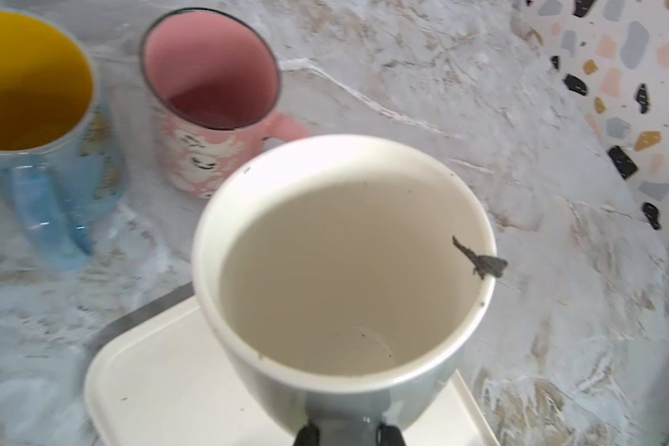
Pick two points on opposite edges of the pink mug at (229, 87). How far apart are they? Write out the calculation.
Physical size ≈ 8.8 cm
Edge pixels: (155, 120), (277, 66)
Size in the image = √((277 − 155)² + (120 − 66)²) = 133 px
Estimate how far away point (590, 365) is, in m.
0.462
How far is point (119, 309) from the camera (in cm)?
29.1
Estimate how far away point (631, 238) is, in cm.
56.2
